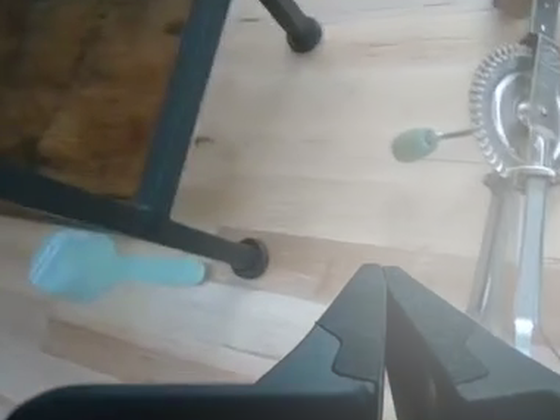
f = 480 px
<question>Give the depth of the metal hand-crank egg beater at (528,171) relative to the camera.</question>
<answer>approximately 0.242 m</answer>
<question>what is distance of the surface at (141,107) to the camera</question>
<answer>approximately 0.290 m</answer>
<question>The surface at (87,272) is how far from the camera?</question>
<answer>approximately 0.409 m</answer>
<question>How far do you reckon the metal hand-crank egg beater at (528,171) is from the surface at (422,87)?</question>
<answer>approximately 0.112 m</answer>
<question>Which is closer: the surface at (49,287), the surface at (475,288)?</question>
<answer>the surface at (475,288)</answer>
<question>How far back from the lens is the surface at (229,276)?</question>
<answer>approximately 0.366 m</answer>
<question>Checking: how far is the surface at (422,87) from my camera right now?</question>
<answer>approximately 0.326 m</answer>
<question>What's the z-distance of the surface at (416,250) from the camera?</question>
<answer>approximately 0.299 m</answer>
